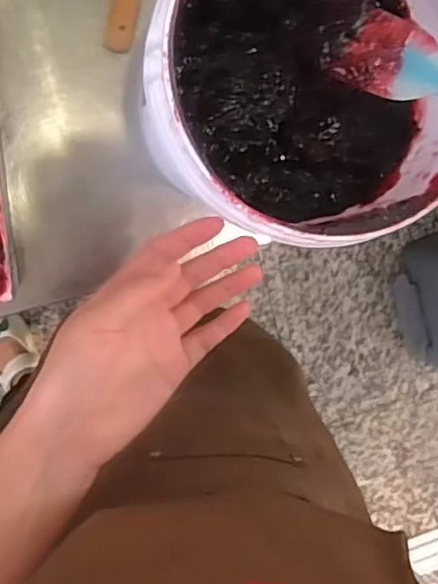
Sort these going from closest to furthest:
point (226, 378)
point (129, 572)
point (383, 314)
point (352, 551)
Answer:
point (129, 572) < point (352, 551) < point (226, 378) < point (383, 314)

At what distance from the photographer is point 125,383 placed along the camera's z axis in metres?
0.344

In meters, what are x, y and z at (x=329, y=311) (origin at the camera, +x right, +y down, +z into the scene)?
(0.248, 0.040, 1.430)

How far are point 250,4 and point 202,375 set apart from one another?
308mm

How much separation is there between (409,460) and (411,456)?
0.011 metres

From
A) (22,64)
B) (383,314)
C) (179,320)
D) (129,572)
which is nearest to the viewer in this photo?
(129,572)

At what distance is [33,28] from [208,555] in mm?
397

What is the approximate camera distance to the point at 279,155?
402mm

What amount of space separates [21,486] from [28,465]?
1.1cm

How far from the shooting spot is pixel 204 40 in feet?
1.243

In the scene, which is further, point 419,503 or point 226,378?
point 419,503

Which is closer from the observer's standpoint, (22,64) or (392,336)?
(22,64)

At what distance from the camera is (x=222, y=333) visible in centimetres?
39.3

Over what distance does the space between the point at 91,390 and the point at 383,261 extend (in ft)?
3.967

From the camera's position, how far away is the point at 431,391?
1.516 metres

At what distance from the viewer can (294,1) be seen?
1.289 ft

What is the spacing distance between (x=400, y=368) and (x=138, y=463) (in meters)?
1.198

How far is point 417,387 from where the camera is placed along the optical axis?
1506mm

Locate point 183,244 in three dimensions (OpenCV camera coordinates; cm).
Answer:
(-2.2, -3.0, 37.3)

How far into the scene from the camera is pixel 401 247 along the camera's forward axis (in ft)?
4.724

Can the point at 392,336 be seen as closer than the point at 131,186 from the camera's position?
No

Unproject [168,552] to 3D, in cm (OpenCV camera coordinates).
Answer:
(-2.4, 11.5, 28.8)

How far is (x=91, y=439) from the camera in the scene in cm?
33.5
